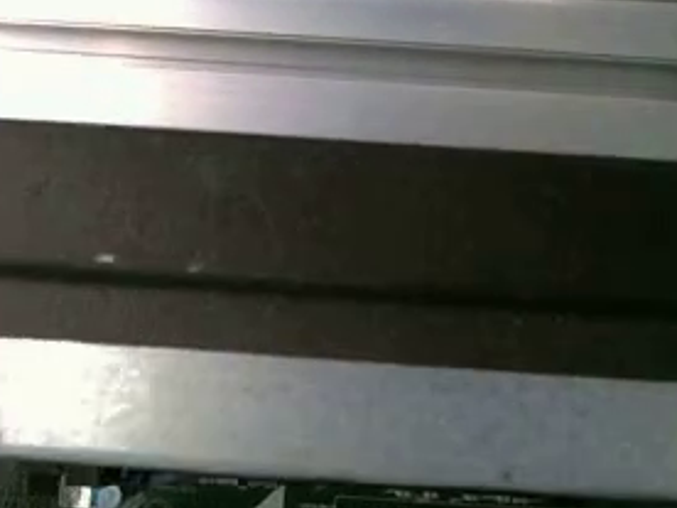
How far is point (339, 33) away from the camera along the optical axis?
0.232 meters

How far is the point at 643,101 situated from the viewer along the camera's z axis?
22.5 centimetres

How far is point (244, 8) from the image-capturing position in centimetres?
23.5

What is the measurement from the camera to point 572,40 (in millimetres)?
225

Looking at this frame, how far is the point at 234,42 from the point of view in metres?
0.236

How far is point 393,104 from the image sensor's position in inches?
9.13

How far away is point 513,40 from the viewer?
0.745ft

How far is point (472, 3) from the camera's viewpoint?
8.97 inches

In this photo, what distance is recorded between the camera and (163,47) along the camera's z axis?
0.781ft
